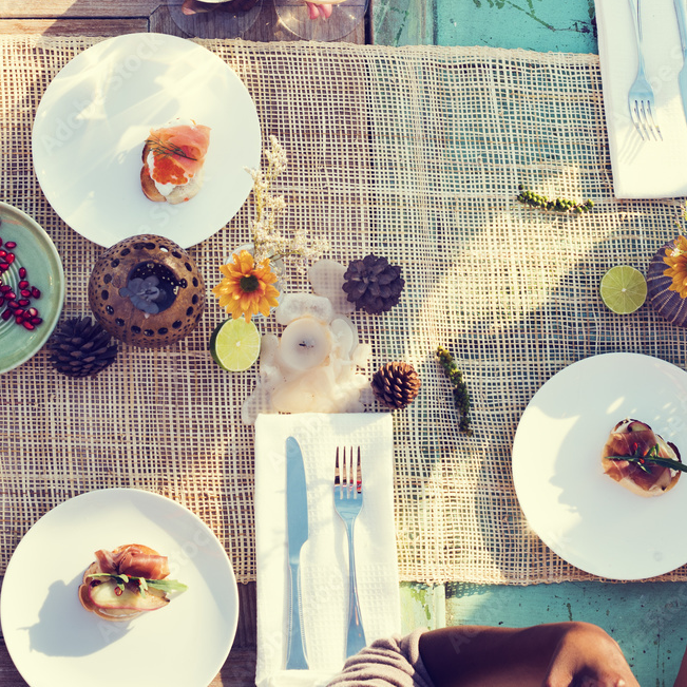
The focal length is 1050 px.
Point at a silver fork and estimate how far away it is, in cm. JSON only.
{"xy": [349, 513], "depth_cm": 95.3}
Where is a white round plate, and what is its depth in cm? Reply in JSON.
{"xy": [118, 133], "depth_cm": 96.8}
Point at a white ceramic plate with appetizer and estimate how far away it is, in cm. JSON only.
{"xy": [596, 497], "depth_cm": 96.9}
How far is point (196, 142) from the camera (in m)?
0.951
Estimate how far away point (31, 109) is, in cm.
99.8
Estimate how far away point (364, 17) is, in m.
1.041
